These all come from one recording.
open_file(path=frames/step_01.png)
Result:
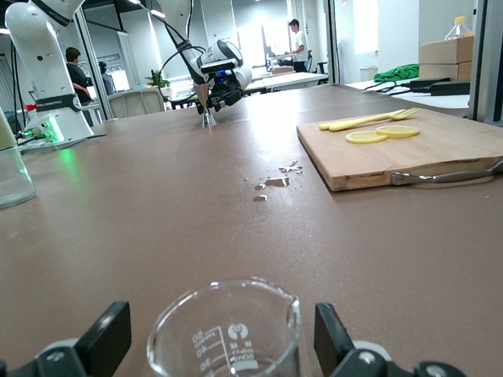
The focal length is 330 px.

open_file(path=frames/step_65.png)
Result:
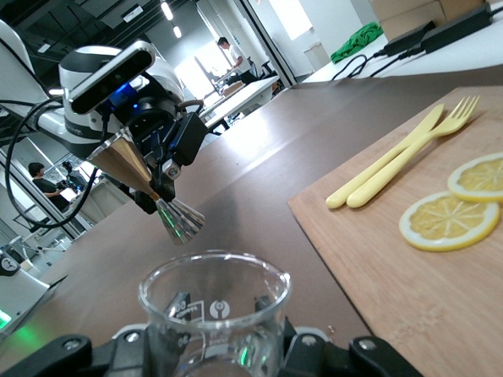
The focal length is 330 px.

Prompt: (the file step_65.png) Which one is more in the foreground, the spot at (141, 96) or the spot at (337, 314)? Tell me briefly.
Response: That's the spot at (337, 314).

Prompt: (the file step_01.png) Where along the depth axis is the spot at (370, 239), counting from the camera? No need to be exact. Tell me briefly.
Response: Roughly 10 inches.

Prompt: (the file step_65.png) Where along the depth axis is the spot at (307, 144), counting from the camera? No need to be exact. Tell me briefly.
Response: It's about 24 inches away.

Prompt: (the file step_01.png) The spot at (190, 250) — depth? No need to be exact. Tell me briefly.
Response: Roughly 11 inches.

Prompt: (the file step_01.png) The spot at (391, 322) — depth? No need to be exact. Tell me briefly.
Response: Somewhere near 7 inches.

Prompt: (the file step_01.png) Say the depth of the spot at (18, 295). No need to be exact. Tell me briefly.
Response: 10 inches or so.

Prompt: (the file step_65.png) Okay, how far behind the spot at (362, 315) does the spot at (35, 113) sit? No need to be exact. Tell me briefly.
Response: The gap is 11 inches.

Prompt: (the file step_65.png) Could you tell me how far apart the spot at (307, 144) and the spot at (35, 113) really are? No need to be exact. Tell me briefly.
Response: Best guess: 17 inches.

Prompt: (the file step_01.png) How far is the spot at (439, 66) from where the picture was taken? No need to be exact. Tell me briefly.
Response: About 41 inches from the camera.

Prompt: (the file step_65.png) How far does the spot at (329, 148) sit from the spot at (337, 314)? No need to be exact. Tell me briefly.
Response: Roughly 13 inches in a straight line.

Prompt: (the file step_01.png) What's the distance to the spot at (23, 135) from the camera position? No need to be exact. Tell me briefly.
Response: Depth: 38 inches.

